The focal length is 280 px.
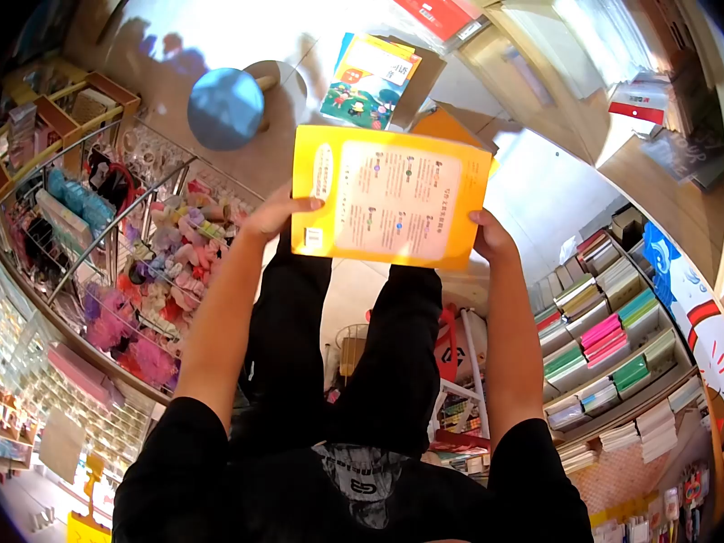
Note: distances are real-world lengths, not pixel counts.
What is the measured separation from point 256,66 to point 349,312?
1.263 metres

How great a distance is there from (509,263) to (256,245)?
0.414 m

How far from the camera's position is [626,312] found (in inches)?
28.84

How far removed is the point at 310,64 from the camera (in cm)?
69.3

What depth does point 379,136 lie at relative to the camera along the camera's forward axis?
0.373m

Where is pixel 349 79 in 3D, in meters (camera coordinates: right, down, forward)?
(-0.036, -0.508, 0.610)

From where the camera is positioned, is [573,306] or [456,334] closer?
[573,306]

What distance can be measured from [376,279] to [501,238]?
0.912m

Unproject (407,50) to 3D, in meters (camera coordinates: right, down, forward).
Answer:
(0.113, -0.578, 0.550)

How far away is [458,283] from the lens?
126.6 centimetres

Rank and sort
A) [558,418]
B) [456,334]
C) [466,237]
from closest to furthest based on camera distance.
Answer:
[466,237], [558,418], [456,334]

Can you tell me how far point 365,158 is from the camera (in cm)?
38.5

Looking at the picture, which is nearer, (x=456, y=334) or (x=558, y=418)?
(x=558, y=418)

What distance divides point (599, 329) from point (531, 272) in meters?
0.488

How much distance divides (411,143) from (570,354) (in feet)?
3.571

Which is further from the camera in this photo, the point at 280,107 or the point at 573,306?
the point at 573,306

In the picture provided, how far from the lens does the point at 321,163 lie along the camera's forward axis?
390mm

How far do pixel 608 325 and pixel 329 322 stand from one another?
148.9 cm

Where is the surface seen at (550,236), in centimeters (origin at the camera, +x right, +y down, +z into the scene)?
(86.9, -16.5, 106.6)

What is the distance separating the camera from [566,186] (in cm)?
89.5

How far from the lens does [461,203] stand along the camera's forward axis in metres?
0.399

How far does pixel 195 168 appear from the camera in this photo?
30.74 inches

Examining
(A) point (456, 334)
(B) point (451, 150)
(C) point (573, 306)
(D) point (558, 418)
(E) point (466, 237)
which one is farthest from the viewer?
(A) point (456, 334)
